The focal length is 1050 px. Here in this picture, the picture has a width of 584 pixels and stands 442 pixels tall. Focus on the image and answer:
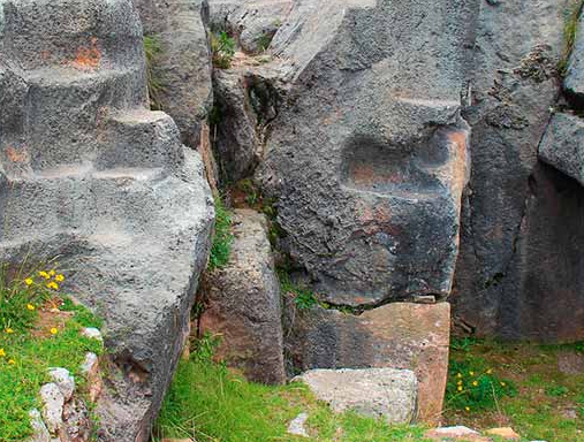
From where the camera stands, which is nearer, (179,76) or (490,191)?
(179,76)

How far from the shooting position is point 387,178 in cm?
740

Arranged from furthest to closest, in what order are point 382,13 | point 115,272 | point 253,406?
point 382,13 → point 253,406 → point 115,272

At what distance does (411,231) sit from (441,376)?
3.54 ft

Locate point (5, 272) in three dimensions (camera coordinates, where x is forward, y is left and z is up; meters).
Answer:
(4.31, 1.20, -0.22)

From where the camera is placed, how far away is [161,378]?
469cm

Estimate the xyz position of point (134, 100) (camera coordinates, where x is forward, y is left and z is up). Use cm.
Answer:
(510, 78, 59)

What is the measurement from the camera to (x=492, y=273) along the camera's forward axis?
924 centimetres

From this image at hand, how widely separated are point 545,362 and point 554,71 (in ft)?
8.00

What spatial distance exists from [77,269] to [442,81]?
348 centimetres

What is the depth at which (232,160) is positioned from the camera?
24.0 feet

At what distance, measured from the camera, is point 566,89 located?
869 cm

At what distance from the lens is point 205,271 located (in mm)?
5990

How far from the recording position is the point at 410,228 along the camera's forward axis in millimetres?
7332

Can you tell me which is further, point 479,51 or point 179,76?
point 479,51

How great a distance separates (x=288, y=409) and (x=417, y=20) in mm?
2952

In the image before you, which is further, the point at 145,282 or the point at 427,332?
the point at 427,332

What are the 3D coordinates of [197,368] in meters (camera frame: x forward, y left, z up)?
(5.52, 0.50, -0.77)

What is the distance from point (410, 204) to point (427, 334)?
0.95 metres

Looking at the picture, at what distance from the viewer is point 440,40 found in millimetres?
7136

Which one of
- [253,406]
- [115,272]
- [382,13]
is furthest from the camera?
[382,13]

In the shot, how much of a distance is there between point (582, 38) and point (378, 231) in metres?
2.61

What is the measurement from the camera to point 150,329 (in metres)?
4.51
